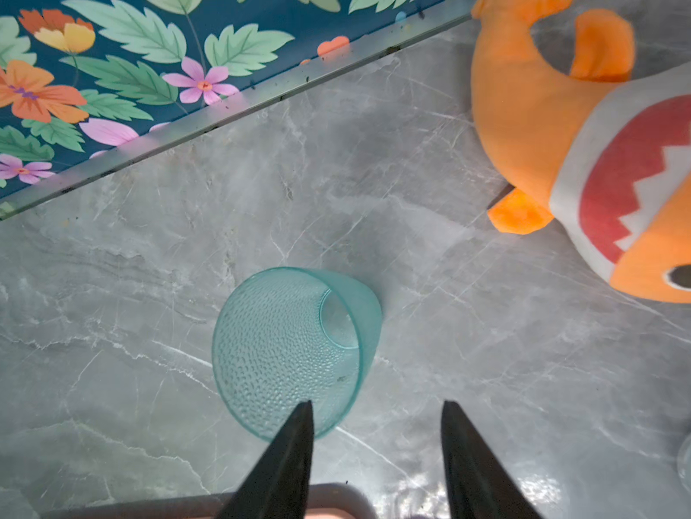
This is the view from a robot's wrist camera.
the orange shark plush at (638, 159) range from camera (centimetres):
14.3
shift to point the fingers at the orange shark plush at (638, 159) (centimetres; use signs: + is right and up):
(13.2, 6.2)
